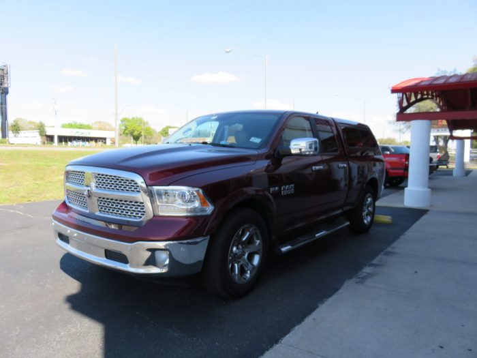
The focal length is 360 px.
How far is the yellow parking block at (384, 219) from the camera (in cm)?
741.8
